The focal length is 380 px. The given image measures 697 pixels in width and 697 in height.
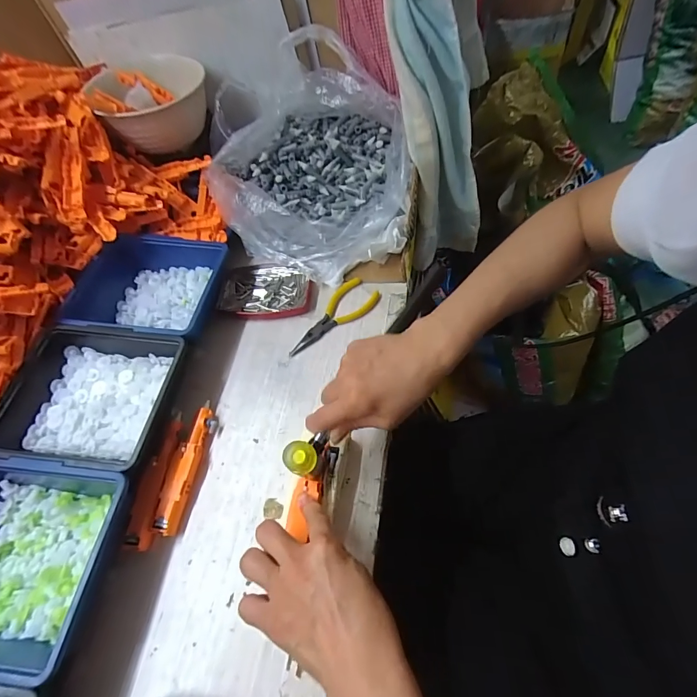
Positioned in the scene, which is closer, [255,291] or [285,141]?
[255,291]

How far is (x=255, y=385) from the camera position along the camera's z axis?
17.06 inches

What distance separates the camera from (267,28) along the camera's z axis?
51.3cm

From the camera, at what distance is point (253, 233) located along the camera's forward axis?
49.1cm

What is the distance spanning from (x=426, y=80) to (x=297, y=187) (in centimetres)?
22.3

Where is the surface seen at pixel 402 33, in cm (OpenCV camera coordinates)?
(5.6, -32.3, 37.5)

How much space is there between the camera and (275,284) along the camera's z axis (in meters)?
0.50

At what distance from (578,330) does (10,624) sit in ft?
3.00

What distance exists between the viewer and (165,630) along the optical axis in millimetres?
326

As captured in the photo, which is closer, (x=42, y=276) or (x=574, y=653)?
(x=574, y=653)

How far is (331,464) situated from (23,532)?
300mm

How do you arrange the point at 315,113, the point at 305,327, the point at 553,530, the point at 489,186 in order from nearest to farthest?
the point at 553,530, the point at 305,327, the point at 315,113, the point at 489,186

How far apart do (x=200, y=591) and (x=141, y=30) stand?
0.70m

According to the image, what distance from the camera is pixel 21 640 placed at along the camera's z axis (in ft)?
1.03

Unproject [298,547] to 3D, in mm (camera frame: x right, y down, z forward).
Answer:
(-35, 136, 263)

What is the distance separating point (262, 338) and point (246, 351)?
26 mm

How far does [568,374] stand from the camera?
0.85 m

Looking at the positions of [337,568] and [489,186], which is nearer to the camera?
[337,568]

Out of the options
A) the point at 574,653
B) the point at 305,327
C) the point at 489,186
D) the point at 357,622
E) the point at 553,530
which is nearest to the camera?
the point at 357,622

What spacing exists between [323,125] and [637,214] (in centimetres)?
45.6

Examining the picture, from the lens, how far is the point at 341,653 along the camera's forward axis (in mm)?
220

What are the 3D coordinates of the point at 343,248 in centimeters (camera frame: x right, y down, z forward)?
(-0.6, -12.6, 46.7)

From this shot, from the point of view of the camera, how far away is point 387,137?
0.52 metres
